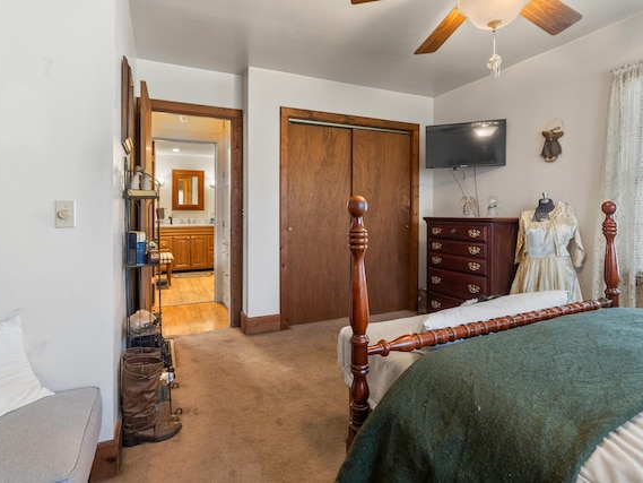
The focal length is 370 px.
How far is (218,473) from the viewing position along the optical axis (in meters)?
1.62

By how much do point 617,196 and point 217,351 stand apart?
3.26 meters

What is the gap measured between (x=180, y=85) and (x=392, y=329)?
3091 millimetres

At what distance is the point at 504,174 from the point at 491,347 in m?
2.95

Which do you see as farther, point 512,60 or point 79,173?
point 512,60

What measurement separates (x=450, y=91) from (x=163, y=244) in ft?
18.5

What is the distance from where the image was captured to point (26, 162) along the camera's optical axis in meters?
1.50

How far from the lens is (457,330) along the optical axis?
124cm

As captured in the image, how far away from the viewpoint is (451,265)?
341 cm

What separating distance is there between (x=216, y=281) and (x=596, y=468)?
4769mm

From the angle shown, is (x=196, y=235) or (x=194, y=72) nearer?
(x=194, y=72)

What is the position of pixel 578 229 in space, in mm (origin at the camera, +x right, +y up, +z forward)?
(2012, 98, 2855)

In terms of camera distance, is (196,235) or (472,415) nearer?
(472,415)

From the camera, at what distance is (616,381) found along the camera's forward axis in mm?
859

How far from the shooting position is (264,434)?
1.90 m

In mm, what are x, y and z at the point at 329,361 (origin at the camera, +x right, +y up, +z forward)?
(63, -935, 2871)

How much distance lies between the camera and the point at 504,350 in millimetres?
1065

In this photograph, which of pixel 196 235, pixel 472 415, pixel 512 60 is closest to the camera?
pixel 472 415

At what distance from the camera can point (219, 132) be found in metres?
4.99

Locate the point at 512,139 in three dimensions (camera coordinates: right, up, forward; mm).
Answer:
(1810, 964, 3457)

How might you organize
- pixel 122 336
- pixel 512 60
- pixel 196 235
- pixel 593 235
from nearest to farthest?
pixel 122 336 < pixel 593 235 < pixel 512 60 < pixel 196 235

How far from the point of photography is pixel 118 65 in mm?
1839

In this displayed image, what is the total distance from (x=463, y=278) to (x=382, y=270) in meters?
1.11
